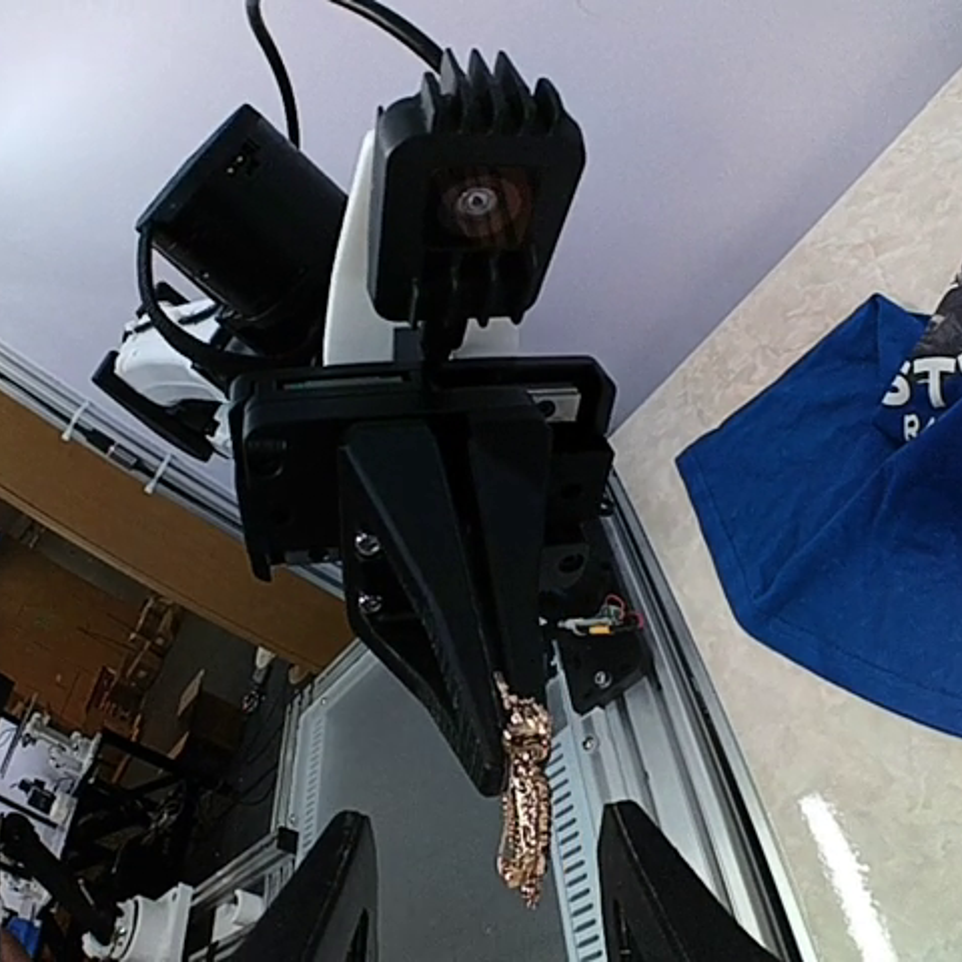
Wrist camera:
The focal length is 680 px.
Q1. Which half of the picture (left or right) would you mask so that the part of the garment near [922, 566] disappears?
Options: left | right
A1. right

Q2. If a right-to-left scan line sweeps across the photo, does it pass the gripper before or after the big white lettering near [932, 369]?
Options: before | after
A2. after

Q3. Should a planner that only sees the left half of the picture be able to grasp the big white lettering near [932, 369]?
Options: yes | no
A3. no

